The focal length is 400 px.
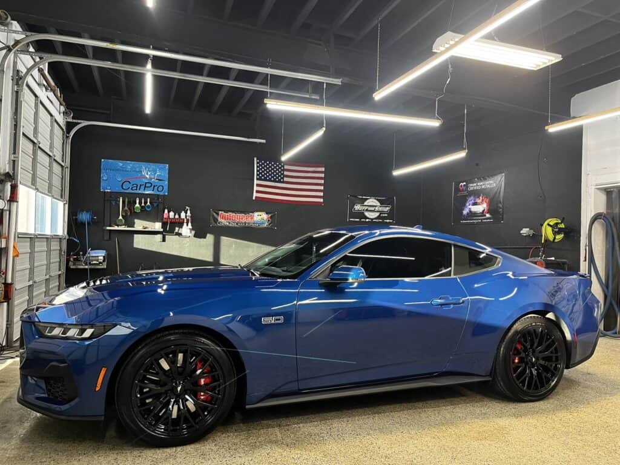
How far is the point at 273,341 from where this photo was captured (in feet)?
7.23

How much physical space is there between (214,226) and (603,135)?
23.8 ft

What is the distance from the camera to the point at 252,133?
364 inches

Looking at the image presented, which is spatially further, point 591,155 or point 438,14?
point 591,155

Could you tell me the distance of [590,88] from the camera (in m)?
6.55

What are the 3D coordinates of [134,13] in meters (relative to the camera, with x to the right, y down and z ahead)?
(-2.00, -2.49, 4.55)

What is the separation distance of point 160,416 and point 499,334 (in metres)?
2.17

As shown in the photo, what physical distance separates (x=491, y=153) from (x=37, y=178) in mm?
8163

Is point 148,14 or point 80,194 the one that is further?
point 80,194

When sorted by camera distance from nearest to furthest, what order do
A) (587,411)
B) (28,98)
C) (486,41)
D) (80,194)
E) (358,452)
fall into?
1. (358,452)
2. (587,411)
3. (486,41)
4. (28,98)
5. (80,194)

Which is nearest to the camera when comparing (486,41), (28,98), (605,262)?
(486,41)

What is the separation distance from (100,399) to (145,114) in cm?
764

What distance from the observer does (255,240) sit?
9.15m

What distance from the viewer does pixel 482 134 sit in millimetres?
8836

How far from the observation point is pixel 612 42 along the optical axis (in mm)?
5262

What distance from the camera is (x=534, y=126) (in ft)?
24.6

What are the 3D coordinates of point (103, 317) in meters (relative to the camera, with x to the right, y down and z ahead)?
(-1.01, 0.42, 1.96)

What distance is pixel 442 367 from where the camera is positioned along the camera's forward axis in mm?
2602

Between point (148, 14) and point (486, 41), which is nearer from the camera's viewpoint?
point (486, 41)

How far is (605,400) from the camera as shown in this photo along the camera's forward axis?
2.92 metres

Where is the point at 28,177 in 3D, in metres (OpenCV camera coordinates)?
(-3.17, -0.62, 4.50)

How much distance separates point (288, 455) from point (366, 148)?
29.8 ft

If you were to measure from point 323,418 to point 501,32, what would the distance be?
5.14 metres
